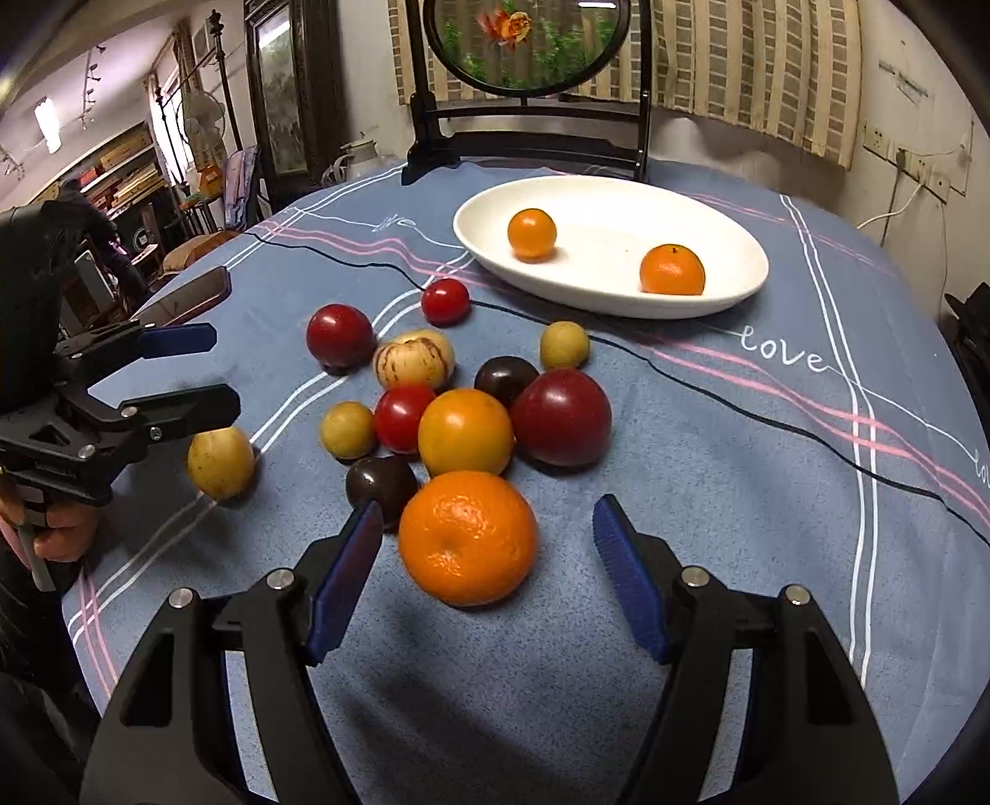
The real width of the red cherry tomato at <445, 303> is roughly 31 millimeters.
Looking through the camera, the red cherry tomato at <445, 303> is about 226 millimeters away.
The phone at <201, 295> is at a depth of 313 millimeters.
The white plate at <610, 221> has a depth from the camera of 320 millimeters.
